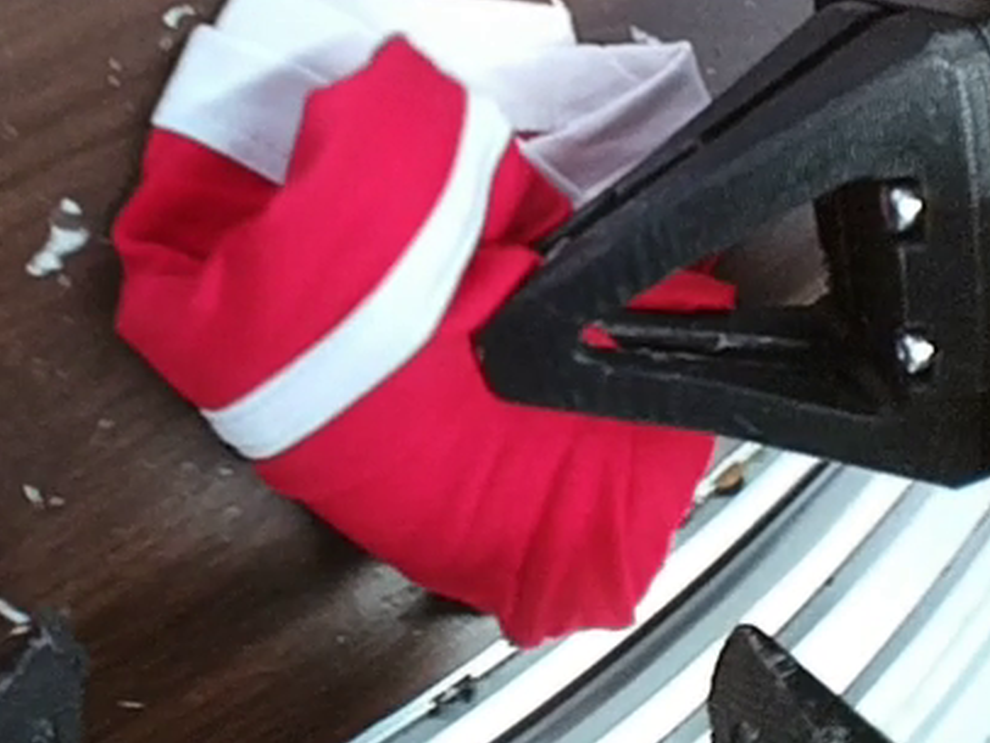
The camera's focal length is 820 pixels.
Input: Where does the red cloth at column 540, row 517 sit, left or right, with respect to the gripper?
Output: right
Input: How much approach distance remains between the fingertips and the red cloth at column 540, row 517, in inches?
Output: 1.1
